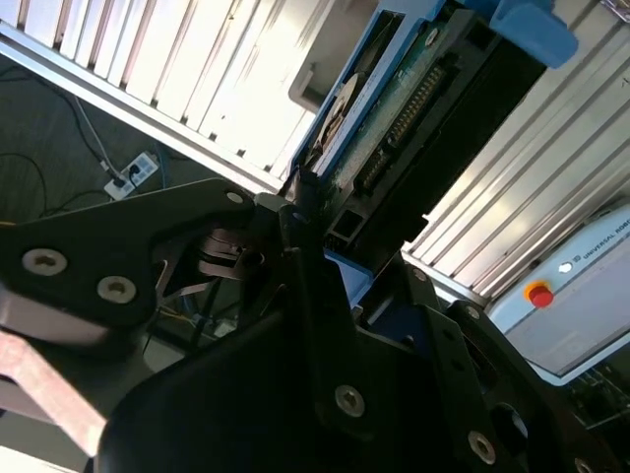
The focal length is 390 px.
depth difference (the spot at (498, 185) farther than the spot at (72, 360))	44.8 cm
depth difference (the spot at (106, 101) farther than the disk at pixel (394, 108))	36.3 cm
depth difference (the spot at (397, 224) farther than the spot at (193, 359))	5.2 cm
the spot at (411, 186) depth estimate	11.6 cm
lens-to-spot at (542, 193) distance	51.6 cm
range the disk at pixel (394, 108) to the spot at (193, 359)	8.6 cm
